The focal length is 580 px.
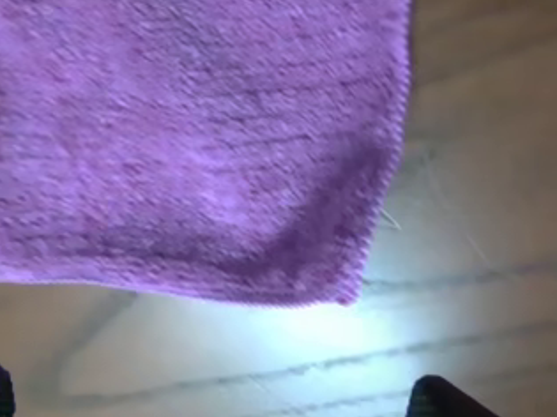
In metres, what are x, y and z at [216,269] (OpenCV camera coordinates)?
(-0.021, 0.020, 0.190)

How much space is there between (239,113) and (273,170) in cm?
2.1

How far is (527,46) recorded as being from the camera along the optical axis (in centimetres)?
16.6

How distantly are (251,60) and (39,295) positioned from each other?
0.125 meters

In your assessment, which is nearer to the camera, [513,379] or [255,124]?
[255,124]

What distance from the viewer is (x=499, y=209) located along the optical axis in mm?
185

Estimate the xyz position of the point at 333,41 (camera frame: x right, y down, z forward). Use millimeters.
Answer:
(16, -49, 172)

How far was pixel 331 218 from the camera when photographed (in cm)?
18.1

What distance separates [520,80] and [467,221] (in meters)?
0.045

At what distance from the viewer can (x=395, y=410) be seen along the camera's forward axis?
21.8 centimetres

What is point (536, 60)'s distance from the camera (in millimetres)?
167

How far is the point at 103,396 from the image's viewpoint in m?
0.233

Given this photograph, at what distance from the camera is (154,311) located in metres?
0.214

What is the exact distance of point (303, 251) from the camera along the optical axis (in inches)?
7.34

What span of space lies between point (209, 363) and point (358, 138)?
10.4 centimetres

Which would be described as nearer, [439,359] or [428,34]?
[428,34]

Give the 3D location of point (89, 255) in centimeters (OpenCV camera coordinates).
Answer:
(-6.7, 1.6, 19.6)

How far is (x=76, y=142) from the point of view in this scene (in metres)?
0.186

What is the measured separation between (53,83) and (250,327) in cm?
11.0

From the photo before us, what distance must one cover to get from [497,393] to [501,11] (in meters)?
0.128

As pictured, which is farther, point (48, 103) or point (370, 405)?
point (370, 405)
